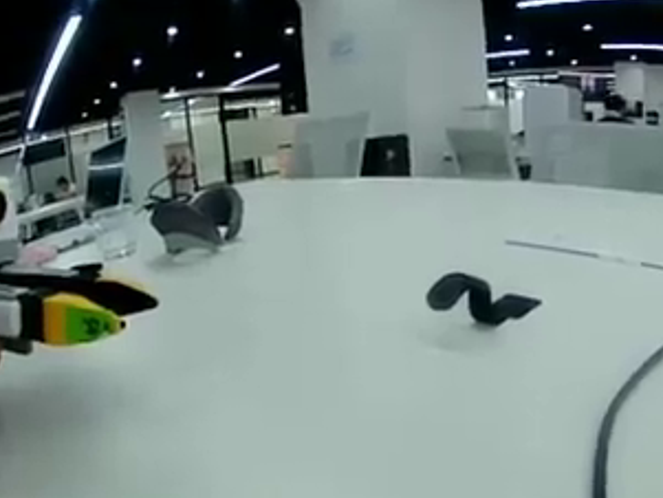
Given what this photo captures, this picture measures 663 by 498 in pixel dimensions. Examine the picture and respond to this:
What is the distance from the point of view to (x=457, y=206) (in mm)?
848

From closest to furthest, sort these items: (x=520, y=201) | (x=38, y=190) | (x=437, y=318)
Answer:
(x=437, y=318) < (x=520, y=201) < (x=38, y=190)

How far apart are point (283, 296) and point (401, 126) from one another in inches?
106.14

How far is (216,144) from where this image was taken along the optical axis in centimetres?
661.0

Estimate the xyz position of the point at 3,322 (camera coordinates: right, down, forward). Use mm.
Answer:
(-202, 36, 229)

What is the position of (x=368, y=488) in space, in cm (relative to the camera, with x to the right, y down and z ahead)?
(1.4, 10.4, 18.3)

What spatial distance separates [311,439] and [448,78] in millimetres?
3279

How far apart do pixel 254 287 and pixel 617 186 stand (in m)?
1.00

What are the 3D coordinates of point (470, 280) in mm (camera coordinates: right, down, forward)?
(96, 22, 312)

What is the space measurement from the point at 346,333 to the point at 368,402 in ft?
0.33

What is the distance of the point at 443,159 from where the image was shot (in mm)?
3087

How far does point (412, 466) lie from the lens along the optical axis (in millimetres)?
193

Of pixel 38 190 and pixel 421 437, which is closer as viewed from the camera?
pixel 421 437

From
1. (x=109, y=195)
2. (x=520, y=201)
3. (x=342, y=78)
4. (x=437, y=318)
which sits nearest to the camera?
(x=437, y=318)

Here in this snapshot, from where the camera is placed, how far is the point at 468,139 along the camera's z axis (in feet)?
8.86

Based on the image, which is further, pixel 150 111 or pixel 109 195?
pixel 150 111

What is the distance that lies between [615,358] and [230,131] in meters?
6.57

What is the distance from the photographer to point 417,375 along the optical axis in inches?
10.79

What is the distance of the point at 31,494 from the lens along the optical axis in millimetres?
189

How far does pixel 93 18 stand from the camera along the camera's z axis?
3910 mm

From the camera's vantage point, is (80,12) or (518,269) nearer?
(518,269)

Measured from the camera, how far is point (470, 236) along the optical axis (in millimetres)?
602

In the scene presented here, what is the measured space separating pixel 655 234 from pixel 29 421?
2.374 feet
